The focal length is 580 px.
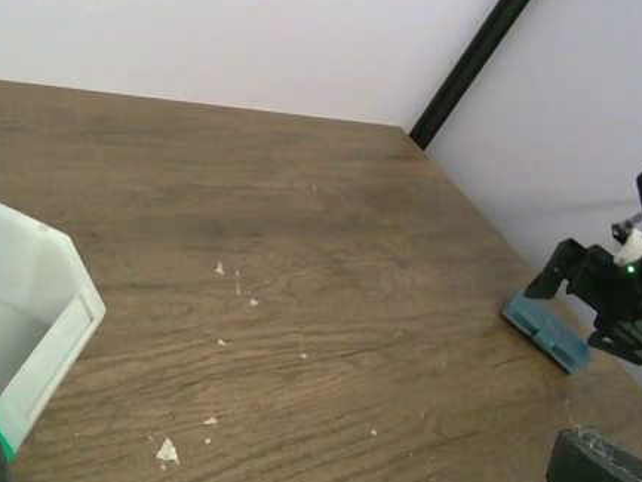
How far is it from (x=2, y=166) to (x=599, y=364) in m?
0.70

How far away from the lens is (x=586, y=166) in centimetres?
83.9

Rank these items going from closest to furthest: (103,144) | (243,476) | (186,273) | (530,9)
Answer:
(243,476) < (186,273) < (103,144) < (530,9)

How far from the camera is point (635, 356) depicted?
61.1cm

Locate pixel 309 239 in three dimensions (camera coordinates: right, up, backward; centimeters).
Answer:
(-1.4, 0.1, -63.5)

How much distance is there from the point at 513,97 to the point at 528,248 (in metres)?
0.23

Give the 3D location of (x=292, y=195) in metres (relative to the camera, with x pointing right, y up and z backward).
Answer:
(-0.034, 0.054, -0.688)

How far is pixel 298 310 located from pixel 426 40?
0.53 meters

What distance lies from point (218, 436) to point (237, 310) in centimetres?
12.8

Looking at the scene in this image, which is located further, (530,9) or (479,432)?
(530,9)

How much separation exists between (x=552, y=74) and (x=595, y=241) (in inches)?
9.81

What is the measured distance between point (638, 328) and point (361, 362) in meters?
0.28

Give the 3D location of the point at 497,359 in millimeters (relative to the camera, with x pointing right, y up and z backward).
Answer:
(188, -128, -634)

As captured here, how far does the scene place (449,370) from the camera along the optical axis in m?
0.58

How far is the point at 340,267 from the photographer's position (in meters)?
0.62

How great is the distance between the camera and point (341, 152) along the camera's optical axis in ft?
2.73

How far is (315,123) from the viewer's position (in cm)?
86.2

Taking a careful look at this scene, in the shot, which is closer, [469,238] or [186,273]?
[186,273]

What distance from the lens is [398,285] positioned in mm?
650

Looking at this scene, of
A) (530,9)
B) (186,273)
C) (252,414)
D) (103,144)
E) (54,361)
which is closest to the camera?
(54,361)

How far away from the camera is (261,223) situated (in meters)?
0.62

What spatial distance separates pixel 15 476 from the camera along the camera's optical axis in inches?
12.48
